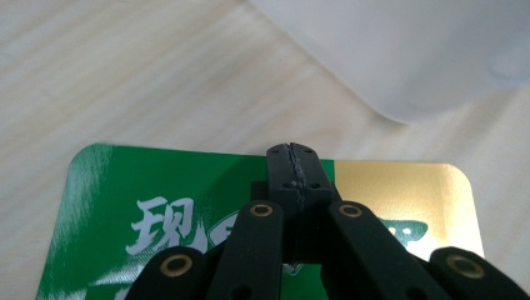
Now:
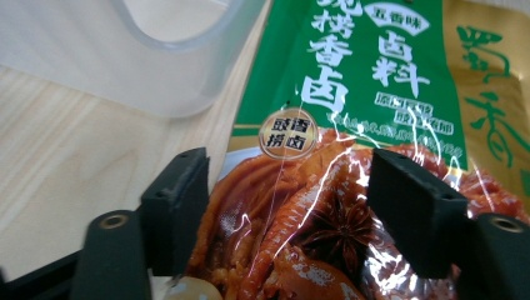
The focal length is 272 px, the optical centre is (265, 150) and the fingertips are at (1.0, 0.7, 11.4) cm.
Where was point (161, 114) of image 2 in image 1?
[372, 105]
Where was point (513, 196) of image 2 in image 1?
out of view
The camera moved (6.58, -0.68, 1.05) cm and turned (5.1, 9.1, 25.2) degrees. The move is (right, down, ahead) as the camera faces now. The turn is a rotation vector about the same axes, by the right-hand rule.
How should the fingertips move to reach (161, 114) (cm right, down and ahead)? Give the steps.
In image 1: (372, 105)
Lens distortion: small
With the camera's turn undone = (372, 105) rotated by (-5.1, -9.1, -25.2) degrees = (303, 100)
Parallax in x = 303 − 161 = 142 px
Pixels from centre = 303 − 265 = 38 px
Depth = (focal length × move right − pixels from centre × move ahead) ÷ parallax = (272 × 6.58 − 38 × 1.05) ÷ 142 = (1789.76 − 39.9) ÷ 142 = 1749.86 ÷ 142 = 12.3 cm
Right of the camera = (x − centre x) × depth ÷ focal length = (161 − 265) × 12.3 ÷ 272 = -4.7 cm
Down from the camera = (y − centre y) × depth ÷ focal length = (114 − 150) × 12.3 ÷ 272 = -1.6 cm
From the fingertips = (right, down, depth) − fingertips = (-4.7, -1.6, 12.3) − (1.0, 0.7, 11.4) = (-5.7, -2.3, 0.9) cm
Would the fingertips close on that exact spot? no
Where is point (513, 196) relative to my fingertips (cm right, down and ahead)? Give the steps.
In image 1: out of view, so can't triangulate
Depth by eye ≈ 12.0 cm
Right of the camera = (x − centre x) × depth ÷ focal length = (513 − 265) × 12.0 ÷ 272 = 10.9 cm
Down from the camera = (y − centre y) × depth ÷ focal length = (196 − 150) × 12.0 ÷ 272 = 2.0 cm
From the fingertips = (right, down, depth) − fingertips = (10.9, 2.0, 12.0) − (1.0, 0.7, 11.4) = (9.9, 1.3, 0.6) cm
Would the fingertips close on that exact spot? no
